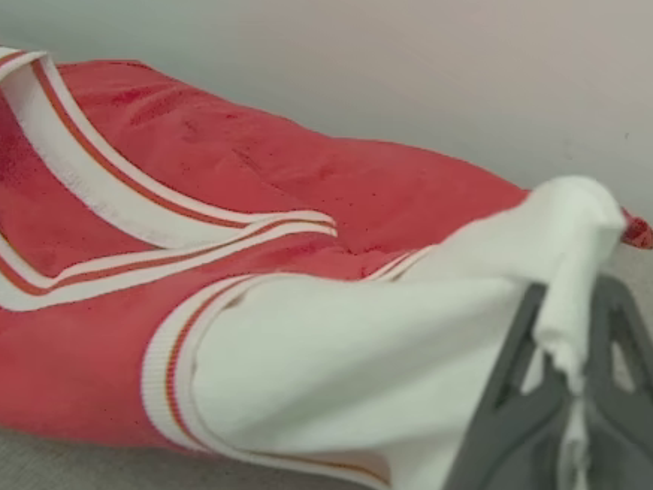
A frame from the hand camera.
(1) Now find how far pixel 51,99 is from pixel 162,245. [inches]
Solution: ~3.5 in
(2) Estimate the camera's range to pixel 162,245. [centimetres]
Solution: Close to 29.6 cm.
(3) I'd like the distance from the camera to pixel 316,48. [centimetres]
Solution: It's about 52.7 cm away.
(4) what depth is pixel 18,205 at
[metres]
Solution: About 0.316 m from the camera.
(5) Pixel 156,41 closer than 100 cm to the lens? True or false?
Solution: True.
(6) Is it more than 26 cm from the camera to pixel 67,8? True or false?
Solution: True.
